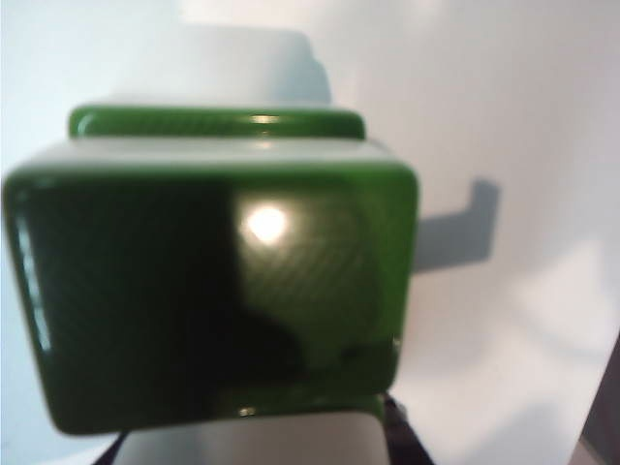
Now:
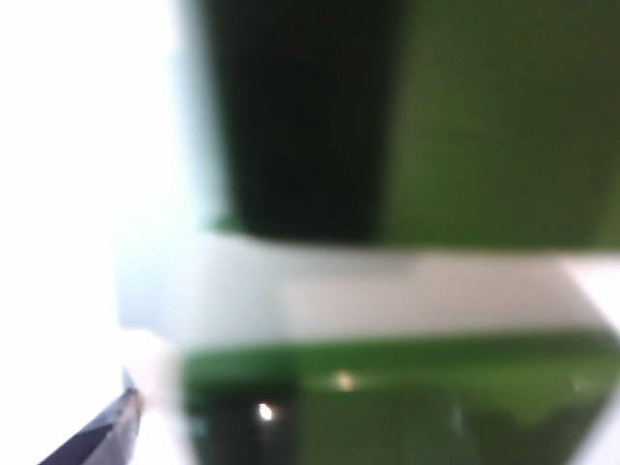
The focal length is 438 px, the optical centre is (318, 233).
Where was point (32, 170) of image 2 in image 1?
out of view
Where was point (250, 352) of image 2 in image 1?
out of view
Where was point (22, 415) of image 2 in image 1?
out of view
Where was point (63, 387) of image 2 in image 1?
out of view
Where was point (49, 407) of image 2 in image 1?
out of view
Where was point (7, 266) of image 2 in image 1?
out of view
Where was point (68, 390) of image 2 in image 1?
out of view
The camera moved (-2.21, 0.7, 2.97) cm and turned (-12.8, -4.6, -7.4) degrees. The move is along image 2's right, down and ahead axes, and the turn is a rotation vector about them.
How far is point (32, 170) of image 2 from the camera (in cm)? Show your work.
In image 1: out of view, so can't triangulate
Estimated depth ≈ 6.7 cm
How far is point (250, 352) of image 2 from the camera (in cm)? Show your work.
In image 1: out of view, so can't triangulate
Estimated depth ≈ 9.7 cm
